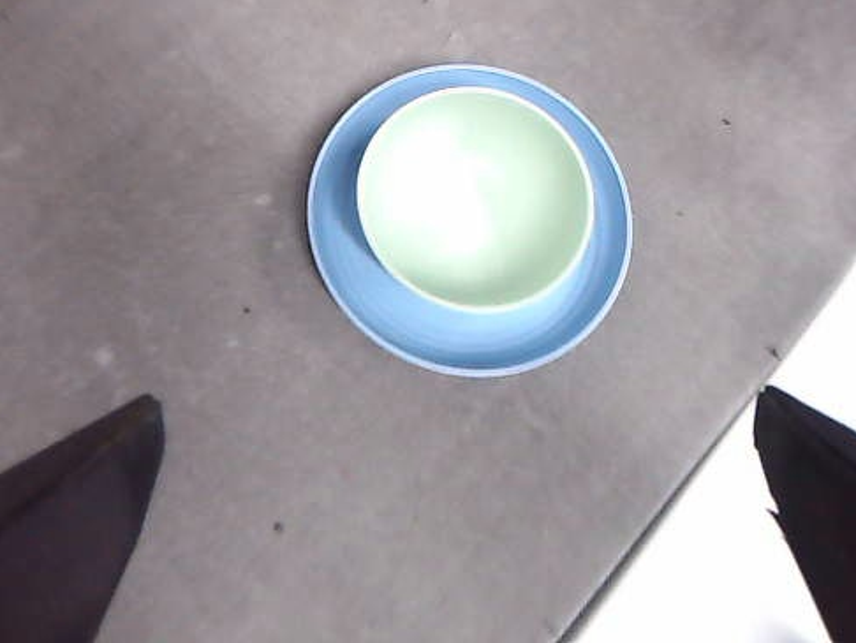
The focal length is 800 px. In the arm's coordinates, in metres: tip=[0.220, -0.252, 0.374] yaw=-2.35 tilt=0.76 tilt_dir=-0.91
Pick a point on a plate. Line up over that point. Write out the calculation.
Plate: pixel (340, 259)
Spot straight below the gripper: (389, 517)
Error right in the image ≈ -0.034 m
Error up in the image ≈ 0.144 m
Image right, in the arm's axes = (cos(yaw), sin(yaw)) = (cos(-2.35), sin(-2.35)) = (-0.703, -0.711)
Image up, in the arm's axes = (-sin(yaw), cos(yaw)) = (0.711, -0.703)
Move = error right × image right + error up × image up = -0.034 × (-0.703, -0.711) + 0.144 × (0.711, -0.703) = (0.126, -0.077) m
Goal = tip + move = (0.220, -0.252) + (0.126, -0.077) = (0.346, -0.329) m
Distance to move = √(0.126² + (-0.077)²) = 0.148 m
Lined up to begin with (within 0.02 m)? 0.148 ≥ 0.02, so no
